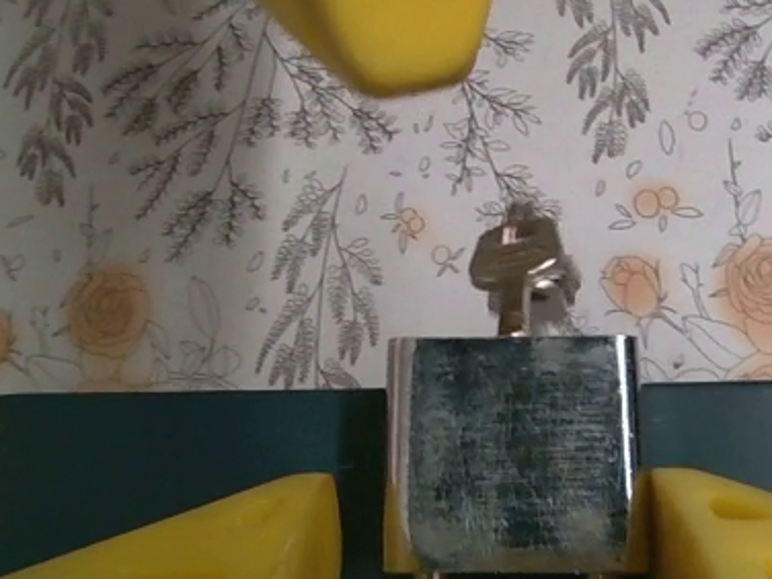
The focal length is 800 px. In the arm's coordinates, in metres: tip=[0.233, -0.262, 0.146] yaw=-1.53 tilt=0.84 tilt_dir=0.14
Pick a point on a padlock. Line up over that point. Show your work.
Padlock: at (514, 450)
Where the gripper would land: (490, 507)
Error right in the image ≈ 0.004 m
Error up in the image ≈ 0.006 m
Image right, in the arm's axes = (cos(yaw), sin(yaw)) = (cos(-1.53), sin(-1.53)) = (0.041, -0.999)
Image up, in the arm's axes = (-sin(yaw), cos(yaw)) = (0.999, 0.041)
Move = error right * image right + error up * image up = 0.004 * (0.041, -0.999) + 0.006 * (0.999, 0.041) = (0.006, -0.004) m
Goal = tip + move = (0.233, -0.262) + (0.006, -0.004) = (0.239, -0.266) m
Distance to move = sqrt(0.006^2 + (-0.004)^2) = 0.007 m
Already lined up (within 0.02 m)? 0.007 < 0.02, so yes
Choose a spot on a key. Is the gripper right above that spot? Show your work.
Key: at (520, 272)
Where the gripper would land: (490, 507)
Error right in the image ≈ 0.004 m
Error up in the image ≈ 0.031 m
Image right, in the arm's axes = (cos(yaw), sin(yaw)) = (cos(-1.53), sin(-1.53)) = (0.041, -0.999)
Image up, in the arm's axes = (-sin(yaw), cos(yaw)) = (0.999, 0.041)
Move = error right * image right + error up * image up = 0.004 * (0.041, -0.999) + 0.031 * (0.999, 0.041) = (0.031, -0.003) m
Goal = tip + move = (0.233, -0.262) + (0.031, -0.003) = (0.264, -0.265) m
Distance to move = sqrt(0.031^2 + (-0.003)^2) = 0.031 m
Lined up (within 0.02 m)? 0.031 >= 0.02, so no
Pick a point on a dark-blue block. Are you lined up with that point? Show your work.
Dark-blue block: at (120, 460)
Where the gripper would land: (490, 507)
Error right in the image ≈ -0.050 m
Error up in the image ≈ 0.007 m
Image right, in the arm's axes = (cos(yaw), sin(yaw)) = (cos(-1.53), sin(-1.53)) = (0.041, -0.999)
Image up, in the arm's axes = (-sin(yaw), cos(yaw)) = (0.999, 0.041)
Move = error right * image right + error up * image up = -0.050 * (0.041, -0.999) + 0.007 * (0.999, 0.041) = (0.005, 0.050) m
Goal = tip + move = (0.233, -0.262) + (0.005, 0.050) = (0.238, -0.212) m
Distance to move = sqrt(0.005^2 + 0.050^2) = 0.050 m
Lined up (within 0.02 m)? 0.050 >= 0.02, so no
